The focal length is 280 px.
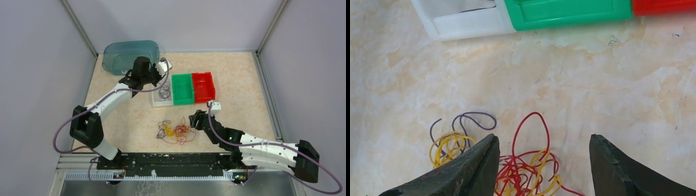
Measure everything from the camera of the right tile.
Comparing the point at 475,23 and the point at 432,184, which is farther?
the point at 475,23

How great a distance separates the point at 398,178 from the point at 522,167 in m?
0.185

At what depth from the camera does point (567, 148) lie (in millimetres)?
266

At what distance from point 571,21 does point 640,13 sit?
0.064m

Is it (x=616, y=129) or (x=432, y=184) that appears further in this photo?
(x=616, y=129)

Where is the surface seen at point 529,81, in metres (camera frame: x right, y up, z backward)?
(0.008, 0.017, -0.308)

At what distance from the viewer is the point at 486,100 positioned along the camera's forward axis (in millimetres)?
330

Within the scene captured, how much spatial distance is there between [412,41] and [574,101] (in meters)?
0.276

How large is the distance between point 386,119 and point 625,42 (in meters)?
0.333

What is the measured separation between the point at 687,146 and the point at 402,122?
1.131ft

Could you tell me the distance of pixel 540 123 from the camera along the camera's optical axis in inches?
11.32

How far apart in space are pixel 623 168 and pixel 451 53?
32.6cm

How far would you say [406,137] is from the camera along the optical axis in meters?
0.380

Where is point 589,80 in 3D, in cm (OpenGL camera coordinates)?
(6.6, 1.7, -27.2)

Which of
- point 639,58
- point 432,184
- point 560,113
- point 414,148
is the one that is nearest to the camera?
point 432,184

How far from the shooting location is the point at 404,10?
0.461 meters

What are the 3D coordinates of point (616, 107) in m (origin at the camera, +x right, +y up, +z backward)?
(0.086, -0.009, -0.252)

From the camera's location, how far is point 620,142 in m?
0.242

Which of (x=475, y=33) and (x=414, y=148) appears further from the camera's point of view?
(x=414, y=148)

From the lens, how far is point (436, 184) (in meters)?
0.084

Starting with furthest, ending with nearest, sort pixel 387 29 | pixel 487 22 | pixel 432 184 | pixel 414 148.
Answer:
pixel 387 29, pixel 414 148, pixel 487 22, pixel 432 184

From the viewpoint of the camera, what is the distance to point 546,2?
0.266 meters

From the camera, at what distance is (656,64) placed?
0.798ft
